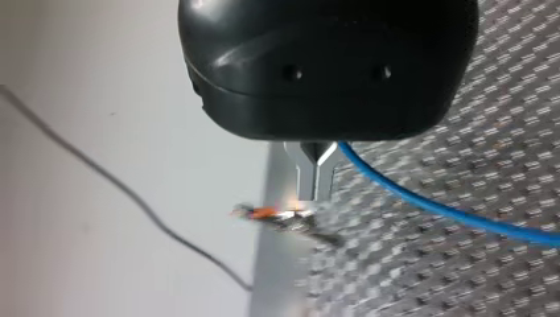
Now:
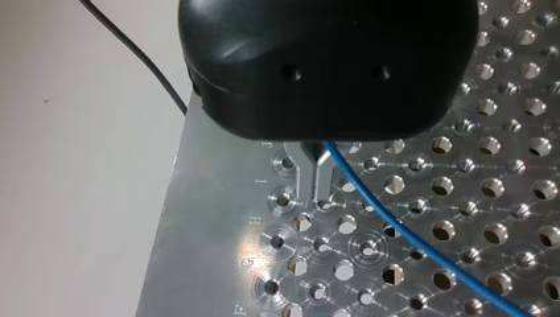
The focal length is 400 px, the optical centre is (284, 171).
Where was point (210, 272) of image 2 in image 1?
out of view
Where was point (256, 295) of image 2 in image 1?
out of view
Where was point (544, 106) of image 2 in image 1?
out of view
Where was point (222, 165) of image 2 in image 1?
out of view
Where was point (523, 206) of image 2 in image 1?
out of view
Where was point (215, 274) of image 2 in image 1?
out of view
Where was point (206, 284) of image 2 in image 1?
out of view
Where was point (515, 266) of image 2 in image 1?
out of view
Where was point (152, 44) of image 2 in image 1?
[216, 246]
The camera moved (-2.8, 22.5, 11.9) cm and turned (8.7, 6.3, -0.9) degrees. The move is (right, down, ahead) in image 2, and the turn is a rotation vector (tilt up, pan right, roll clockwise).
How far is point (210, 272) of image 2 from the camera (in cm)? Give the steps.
Same point in image 1: out of view, so can't triangulate
Estimated depth ≈ 18.4 cm
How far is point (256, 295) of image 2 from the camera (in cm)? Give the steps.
Same point in image 1: out of view, so can't triangulate
Estimated depth ≈ 17.5 cm
